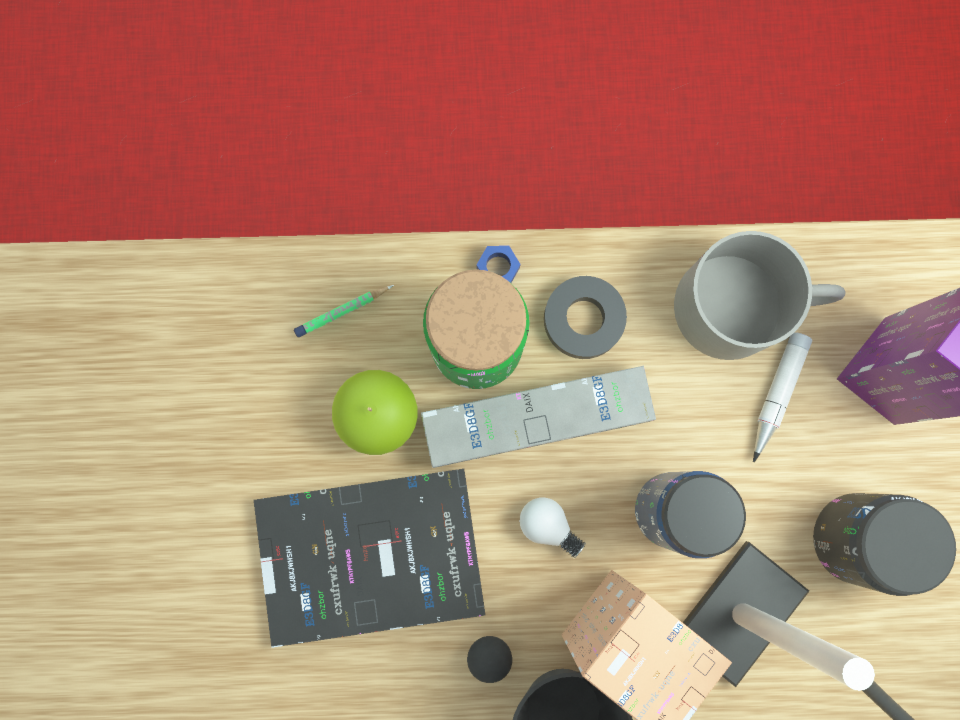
### What is the direct line distance between the box near (642, 653) and point (924, 314)? Round it.
The segment joining the box near (642, 653) and point (924, 314) has a length of 0.34 meters.

### Does the box near (642, 653) appear closer to the camera than the book near (368, 558) in this picture?
Yes

### depth check: point (863, 215) vs the jar near (885, 543), which is farther
From the camera's viewpoint, the farther of point (863, 215) and the jar near (885, 543) is point (863, 215).

### What's the distance from my viewpoint to point (727, 571)? Round it.
Point (727, 571) is at a depth of 0.84 meters.

### From where this photo was taken, how far away is point (591, 693)? Round it.
Point (591, 693) sits 0.84 meters from the camera.

### which of point (182, 131) and point (493, 252) does the camera see from farther away
As for point (182, 131) and point (493, 252), the farther away is point (182, 131).

### In the actual world, the book near (368, 558) is how far from the jar near (885, 543)? Round it.
Between the book near (368, 558) and the jar near (885, 543), the distance is 0.40 meters.

### point (924, 314) or point (747, 212) nearer to camera
Between point (924, 314) and point (747, 212), the one more in the foreground is point (924, 314).

